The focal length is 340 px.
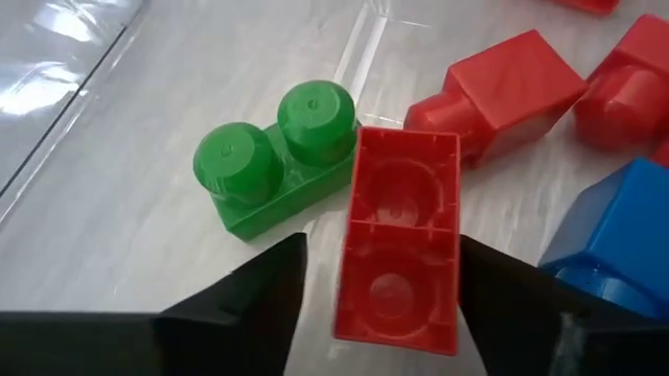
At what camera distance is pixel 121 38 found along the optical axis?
7.23 inches

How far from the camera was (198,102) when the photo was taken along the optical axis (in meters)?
0.166

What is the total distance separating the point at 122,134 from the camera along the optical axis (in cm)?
16.0

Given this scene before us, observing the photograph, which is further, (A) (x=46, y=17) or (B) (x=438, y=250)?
(A) (x=46, y=17)

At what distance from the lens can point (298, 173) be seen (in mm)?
117

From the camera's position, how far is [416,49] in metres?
0.173

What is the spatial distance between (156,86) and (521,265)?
181mm

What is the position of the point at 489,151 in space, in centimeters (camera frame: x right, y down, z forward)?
(5.5, -1.4, 12.2)

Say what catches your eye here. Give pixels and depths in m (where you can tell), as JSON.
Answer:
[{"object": "upturned red block", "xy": [399, 245], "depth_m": 0.086}, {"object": "green block", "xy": [277, 157]}]

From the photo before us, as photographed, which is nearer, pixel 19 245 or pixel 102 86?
pixel 19 245

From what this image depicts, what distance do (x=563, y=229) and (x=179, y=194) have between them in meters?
0.147

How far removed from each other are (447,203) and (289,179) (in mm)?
54

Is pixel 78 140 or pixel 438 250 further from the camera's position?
pixel 78 140

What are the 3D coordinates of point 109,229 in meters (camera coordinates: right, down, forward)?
(-0.093, 0.015, 0.136)

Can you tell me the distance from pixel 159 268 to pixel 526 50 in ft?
0.509

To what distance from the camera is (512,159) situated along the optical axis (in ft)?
0.446

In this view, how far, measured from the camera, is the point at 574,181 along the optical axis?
0.130m

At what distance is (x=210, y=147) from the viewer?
0.101m
